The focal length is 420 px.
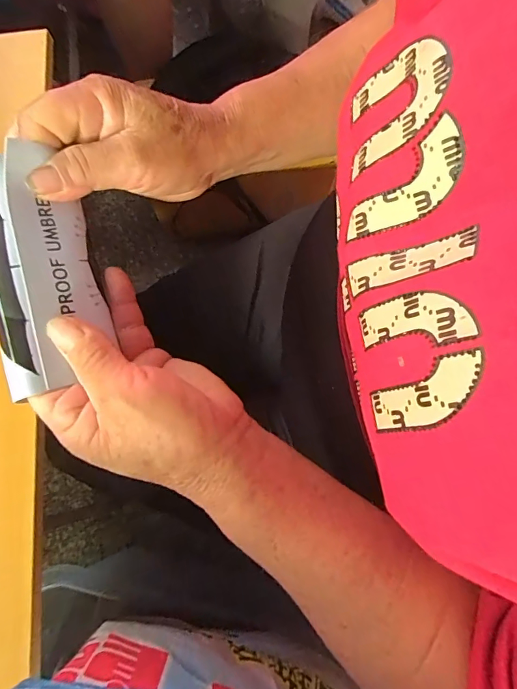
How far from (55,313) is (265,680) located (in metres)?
0.277

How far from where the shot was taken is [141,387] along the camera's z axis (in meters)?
0.174

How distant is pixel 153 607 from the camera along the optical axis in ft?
1.614

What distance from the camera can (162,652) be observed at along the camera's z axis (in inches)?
9.84

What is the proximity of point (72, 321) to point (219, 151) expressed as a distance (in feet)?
0.389

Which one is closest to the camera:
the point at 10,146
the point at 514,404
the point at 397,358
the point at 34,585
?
the point at 514,404

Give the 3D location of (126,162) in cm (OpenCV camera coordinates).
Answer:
(-6.3, -8.8, 19.7)

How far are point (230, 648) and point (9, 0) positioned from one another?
4.105 feet

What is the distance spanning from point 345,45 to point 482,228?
19.1 cm

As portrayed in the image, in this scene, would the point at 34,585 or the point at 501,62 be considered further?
the point at 34,585

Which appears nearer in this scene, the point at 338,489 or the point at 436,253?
the point at 436,253

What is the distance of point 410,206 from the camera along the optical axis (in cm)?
16.9

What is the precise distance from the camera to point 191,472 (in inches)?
7.21

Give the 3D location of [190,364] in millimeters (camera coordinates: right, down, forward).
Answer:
(-36, 10, 225)

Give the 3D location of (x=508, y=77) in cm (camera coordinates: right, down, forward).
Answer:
(8.3, -8.9, 13.9)

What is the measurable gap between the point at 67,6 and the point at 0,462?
114.3cm

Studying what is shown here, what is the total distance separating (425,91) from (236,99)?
117mm

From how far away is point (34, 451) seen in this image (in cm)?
26.5

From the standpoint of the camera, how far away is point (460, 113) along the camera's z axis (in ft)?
0.492

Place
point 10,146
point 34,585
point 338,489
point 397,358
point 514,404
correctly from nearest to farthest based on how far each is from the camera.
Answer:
point 514,404 → point 397,358 → point 10,146 → point 338,489 → point 34,585

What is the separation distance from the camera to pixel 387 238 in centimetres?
17.6

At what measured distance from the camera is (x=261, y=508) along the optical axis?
190 millimetres

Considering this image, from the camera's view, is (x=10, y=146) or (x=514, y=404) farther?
(x=10, y=146)
